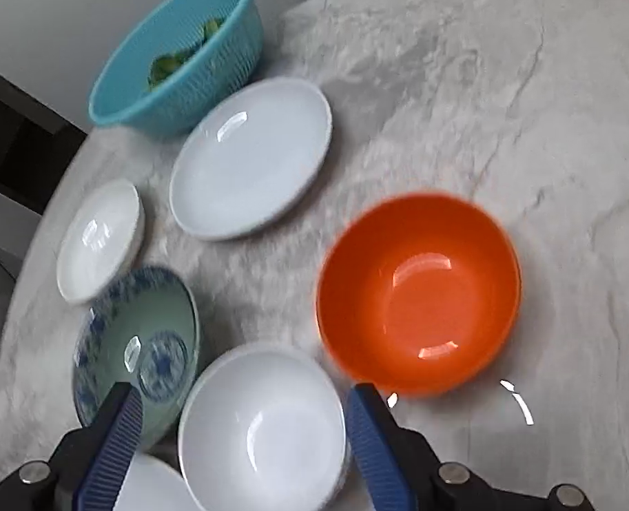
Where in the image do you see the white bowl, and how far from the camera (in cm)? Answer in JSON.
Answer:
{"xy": [262, 440], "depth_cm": 26.3}

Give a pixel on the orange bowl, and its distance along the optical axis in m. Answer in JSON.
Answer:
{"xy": [420, 295], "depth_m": 0.255}

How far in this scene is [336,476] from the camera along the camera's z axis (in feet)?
0.728

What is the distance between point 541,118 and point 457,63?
97 millimetres

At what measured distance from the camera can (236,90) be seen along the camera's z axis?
457mm

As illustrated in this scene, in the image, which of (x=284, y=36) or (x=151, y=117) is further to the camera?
(x=284, y=36)

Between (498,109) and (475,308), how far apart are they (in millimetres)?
163

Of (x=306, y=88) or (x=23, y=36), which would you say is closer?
(x=306, y=88)

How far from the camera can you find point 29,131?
130.13 inches

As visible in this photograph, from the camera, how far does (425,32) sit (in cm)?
36.7

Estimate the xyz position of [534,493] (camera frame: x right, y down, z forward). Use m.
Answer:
(0.127, 0.125, 0.181)

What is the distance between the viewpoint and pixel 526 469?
0.621ft

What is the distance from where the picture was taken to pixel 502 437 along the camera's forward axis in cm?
20.4

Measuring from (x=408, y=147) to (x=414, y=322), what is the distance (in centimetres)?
14.3

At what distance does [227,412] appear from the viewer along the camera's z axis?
27.2cm

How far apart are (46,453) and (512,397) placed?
0.468m

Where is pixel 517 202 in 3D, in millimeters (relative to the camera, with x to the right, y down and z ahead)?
(138, -37, 259)

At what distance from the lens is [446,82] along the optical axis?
329 millimetres

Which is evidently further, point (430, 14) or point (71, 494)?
point (430, 14)
